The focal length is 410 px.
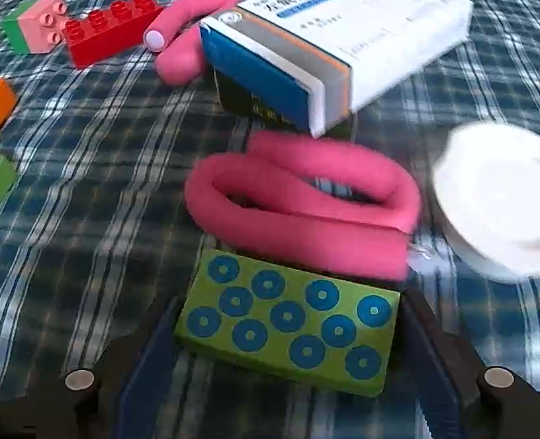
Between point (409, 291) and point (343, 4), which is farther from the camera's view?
point (343, 4)

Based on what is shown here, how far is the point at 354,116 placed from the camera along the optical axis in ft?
0.57

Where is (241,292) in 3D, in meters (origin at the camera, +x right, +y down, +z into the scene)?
(-0.008, 0.021, 0.115)

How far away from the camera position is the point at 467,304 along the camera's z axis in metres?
0.12

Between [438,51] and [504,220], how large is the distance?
0.08m

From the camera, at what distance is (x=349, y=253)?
0.12 m

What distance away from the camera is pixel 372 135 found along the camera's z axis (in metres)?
0.17

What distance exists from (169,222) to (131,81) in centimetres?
10.1

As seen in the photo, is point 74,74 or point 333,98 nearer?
point 333,98

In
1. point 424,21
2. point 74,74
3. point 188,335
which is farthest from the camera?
point 74,74

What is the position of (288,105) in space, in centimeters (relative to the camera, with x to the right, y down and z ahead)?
(0.6, -3.6, 12.7)

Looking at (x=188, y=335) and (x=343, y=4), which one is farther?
(x=343, y=4)

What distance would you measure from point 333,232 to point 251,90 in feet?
0.19

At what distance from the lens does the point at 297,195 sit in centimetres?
13.3

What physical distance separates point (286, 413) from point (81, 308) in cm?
7.8

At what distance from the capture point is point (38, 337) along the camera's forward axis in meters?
0.12

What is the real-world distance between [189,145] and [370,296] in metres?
0.10

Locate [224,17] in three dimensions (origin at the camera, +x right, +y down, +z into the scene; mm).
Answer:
(-18, -75, 140)

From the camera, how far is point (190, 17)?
0.697 feet

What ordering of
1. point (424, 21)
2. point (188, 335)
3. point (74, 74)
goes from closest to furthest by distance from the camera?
point (188, 335), point (424, 21), point (74, 74)

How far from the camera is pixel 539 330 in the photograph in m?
0.11

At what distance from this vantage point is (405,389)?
11.0 centimetres

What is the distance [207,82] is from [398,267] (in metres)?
0.14
